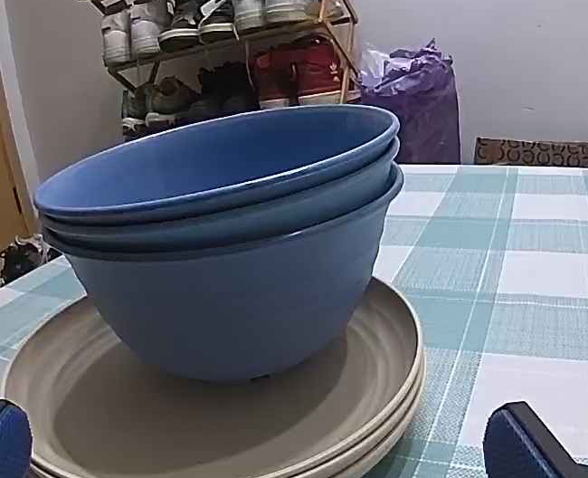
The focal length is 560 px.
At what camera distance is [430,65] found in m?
1.064

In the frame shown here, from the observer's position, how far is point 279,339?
21.6 cm

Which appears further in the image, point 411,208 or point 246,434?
point 411,208

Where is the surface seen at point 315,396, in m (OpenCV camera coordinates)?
(0.010, 0.070, 0.243)

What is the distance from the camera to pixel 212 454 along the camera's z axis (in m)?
0.210

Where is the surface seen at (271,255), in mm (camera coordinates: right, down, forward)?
(-7, 6, 186)

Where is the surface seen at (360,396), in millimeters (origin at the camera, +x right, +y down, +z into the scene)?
(29, 68, 235)

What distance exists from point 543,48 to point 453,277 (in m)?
1.087

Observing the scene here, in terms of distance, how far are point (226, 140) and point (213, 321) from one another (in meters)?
0.155

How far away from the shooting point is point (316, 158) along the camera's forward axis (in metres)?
0.306

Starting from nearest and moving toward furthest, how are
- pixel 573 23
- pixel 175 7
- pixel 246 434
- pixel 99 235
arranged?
pixel 99 235 → pixel 246 434 → pixel 573 23 → pixel 175 7

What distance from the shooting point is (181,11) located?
4.411 ft

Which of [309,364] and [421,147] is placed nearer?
[309,364]

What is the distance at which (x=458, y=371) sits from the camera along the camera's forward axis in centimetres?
27.1

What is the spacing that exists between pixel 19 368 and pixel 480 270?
30.2cm

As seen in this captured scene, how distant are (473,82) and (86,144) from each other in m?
1.417

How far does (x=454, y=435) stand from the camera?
8.81 inches

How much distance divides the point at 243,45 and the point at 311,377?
131.7 centimetres

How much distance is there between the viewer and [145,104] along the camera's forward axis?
1.447m

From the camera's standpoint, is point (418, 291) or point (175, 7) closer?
point (418, 291)

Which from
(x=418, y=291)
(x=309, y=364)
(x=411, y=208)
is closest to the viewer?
(x=309, y=364)

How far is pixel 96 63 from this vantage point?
6.023 ft

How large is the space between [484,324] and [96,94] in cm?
187.0
